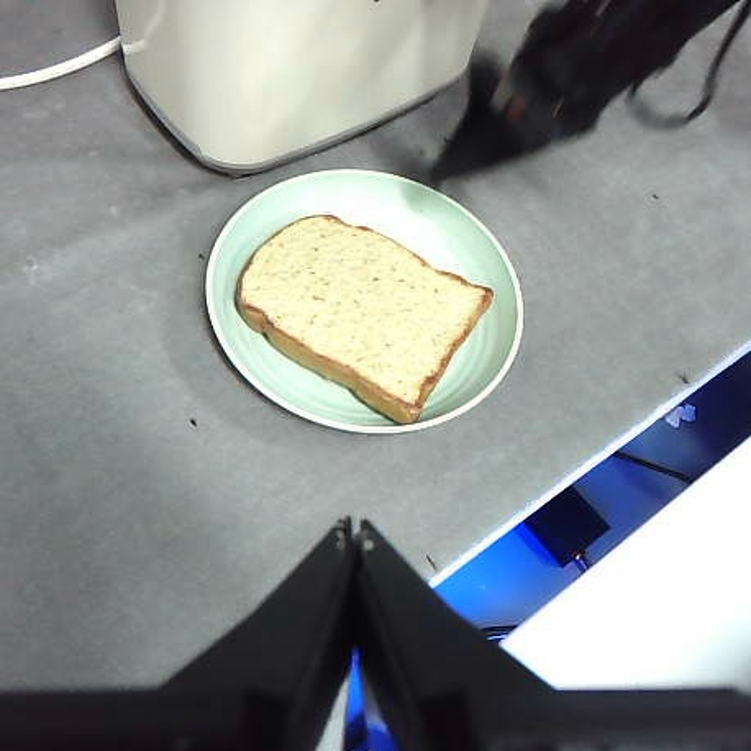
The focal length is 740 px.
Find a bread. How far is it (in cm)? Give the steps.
Pixel: (361, 314)
Edges: (262, 246), (448, 360)
Apparent span = √((448 - 262)² + (360 - 246)²) = 218 px
Physical span ≈ 13.9 cm
Distance from the camera = focal length · physical span / apparent span = 740 · 13.9 / 218 = 47.2 cm
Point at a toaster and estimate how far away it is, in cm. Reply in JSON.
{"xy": [294, 68], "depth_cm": 45.2}
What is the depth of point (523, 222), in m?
0.542
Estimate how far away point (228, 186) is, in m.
0.522
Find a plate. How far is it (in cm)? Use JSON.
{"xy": [473, 264], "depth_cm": 50.4}
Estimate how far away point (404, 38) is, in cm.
48.6
